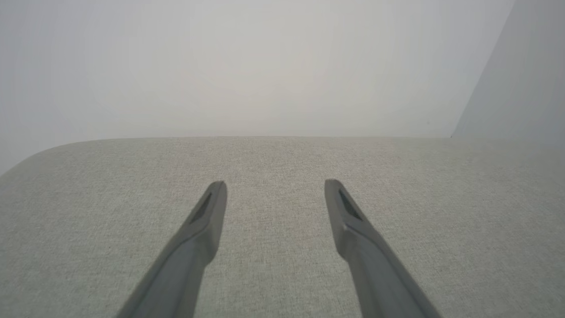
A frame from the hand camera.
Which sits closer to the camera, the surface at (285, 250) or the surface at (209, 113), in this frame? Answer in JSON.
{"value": "surface at (285, 250)"}
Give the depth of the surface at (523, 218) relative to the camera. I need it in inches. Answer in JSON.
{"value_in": 11}
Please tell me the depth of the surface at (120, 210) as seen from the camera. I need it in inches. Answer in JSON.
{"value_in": 10}
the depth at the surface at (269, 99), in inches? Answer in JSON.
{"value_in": 23}
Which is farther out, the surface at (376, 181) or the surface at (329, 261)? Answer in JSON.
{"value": "surface at (376, 181)"}
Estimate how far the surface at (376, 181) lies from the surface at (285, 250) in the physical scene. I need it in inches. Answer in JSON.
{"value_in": 6}
